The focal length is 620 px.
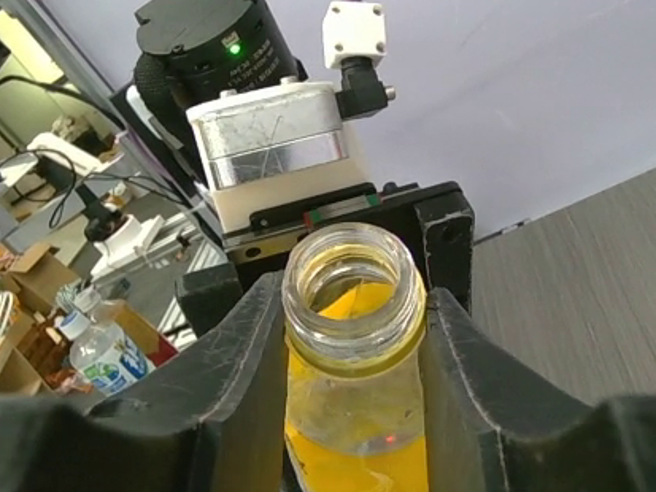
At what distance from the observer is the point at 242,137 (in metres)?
0.185

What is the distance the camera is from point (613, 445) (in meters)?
0.039

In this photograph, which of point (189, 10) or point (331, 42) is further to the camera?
point (189, 10)

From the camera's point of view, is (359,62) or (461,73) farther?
(461,73)

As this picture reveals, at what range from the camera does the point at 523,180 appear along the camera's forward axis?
2.574 ft

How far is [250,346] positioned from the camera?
0.334 ft

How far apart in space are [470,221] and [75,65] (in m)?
0.652

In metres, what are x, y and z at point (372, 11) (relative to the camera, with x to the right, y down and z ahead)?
(0.015, -0.077, 0.200)

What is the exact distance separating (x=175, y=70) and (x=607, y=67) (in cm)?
59.7

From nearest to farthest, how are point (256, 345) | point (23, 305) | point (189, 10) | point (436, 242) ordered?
point (256, 345) → point (436, 242) → point (189, 10) → point (23, 305)

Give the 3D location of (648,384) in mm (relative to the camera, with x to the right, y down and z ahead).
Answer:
(257, 112, 485)

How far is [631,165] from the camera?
75.1 cm

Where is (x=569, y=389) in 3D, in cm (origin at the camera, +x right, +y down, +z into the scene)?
(20.8, 12.4, 52.7)

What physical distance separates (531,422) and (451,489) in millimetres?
27

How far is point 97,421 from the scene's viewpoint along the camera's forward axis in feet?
0.141

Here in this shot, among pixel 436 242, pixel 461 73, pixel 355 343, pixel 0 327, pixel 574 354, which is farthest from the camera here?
pixel 0 327

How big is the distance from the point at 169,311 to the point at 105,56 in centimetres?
52.4

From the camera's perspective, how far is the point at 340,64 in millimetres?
202

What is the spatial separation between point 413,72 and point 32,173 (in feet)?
1.493

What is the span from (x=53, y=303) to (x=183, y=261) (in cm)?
263.2

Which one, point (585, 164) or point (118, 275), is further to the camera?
point (118, 275)

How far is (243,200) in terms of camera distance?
22.3 centimetres

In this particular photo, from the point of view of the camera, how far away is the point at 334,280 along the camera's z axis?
0.148 metres
